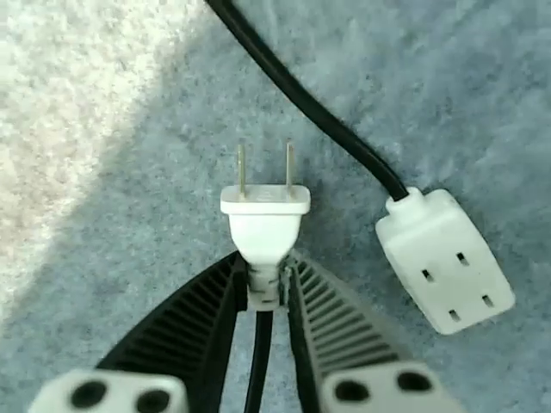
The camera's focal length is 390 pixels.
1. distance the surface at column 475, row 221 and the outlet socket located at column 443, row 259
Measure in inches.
1 inch or so.
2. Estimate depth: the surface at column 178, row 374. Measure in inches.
Roughly 3 inches from the viewpoint.
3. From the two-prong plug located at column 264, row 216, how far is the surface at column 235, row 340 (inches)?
That's roughly 3 inches.
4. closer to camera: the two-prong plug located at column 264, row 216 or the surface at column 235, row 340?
Should be the two-prong plug located at column 264, row 216.
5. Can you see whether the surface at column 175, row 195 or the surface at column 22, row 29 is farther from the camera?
The more distant is the surface at column 175, row 195.
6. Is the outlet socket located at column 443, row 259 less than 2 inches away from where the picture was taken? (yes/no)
No.
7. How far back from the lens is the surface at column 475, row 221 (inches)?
That's 6 inches.
